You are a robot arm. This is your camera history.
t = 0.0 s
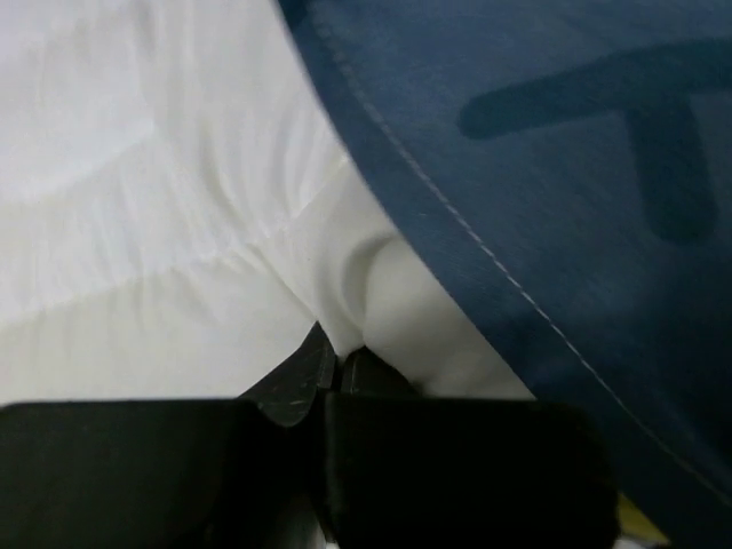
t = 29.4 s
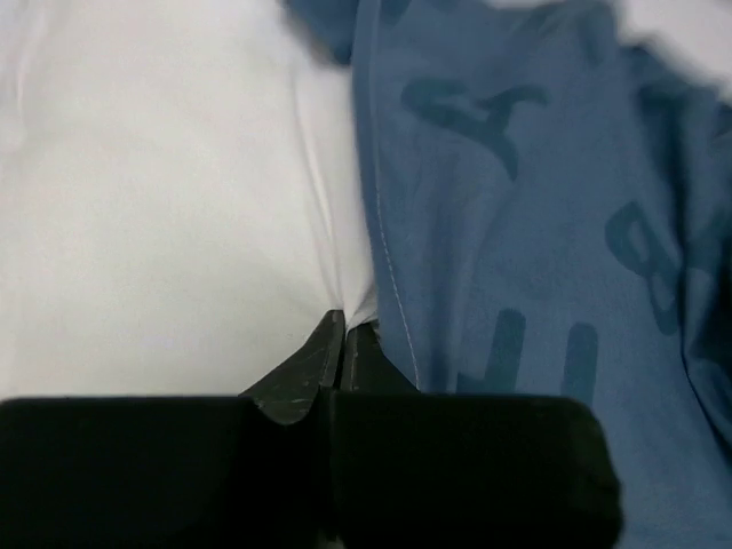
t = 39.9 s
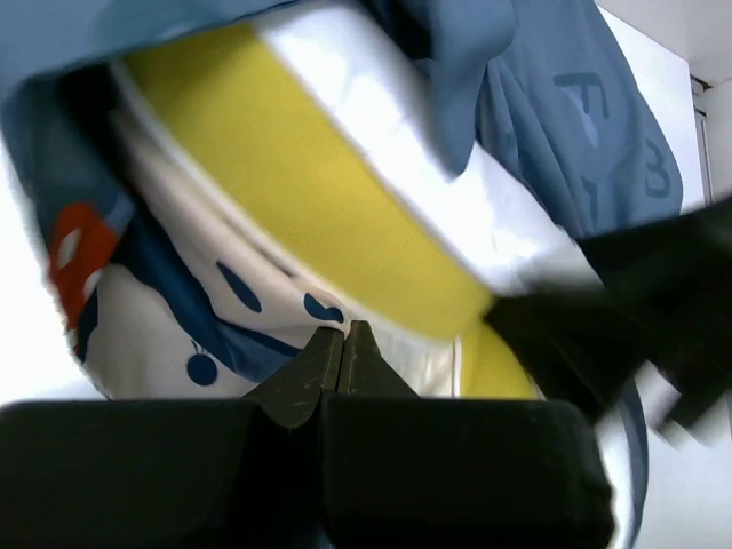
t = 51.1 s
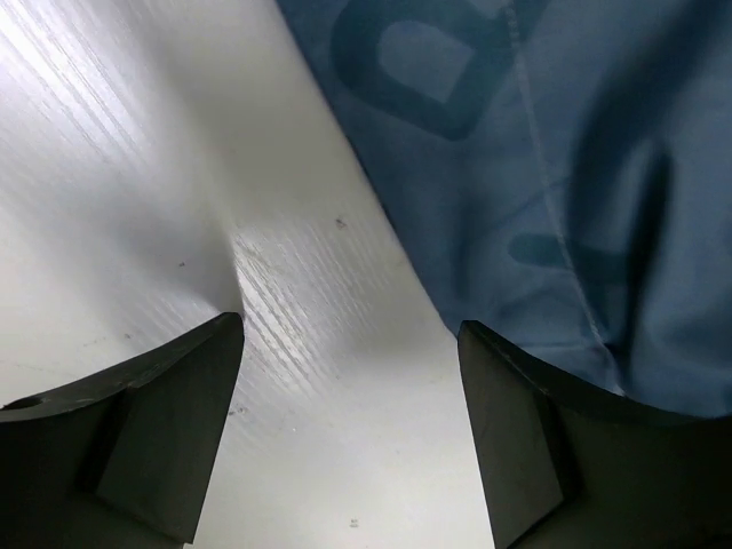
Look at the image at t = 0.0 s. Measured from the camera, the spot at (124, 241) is 29 cm away.
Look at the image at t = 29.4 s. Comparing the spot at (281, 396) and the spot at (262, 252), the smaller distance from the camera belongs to the spot at (281, 396).
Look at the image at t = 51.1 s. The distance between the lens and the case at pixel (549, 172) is 14 cm.
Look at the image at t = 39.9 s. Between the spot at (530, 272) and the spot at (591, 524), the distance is 16 cm.
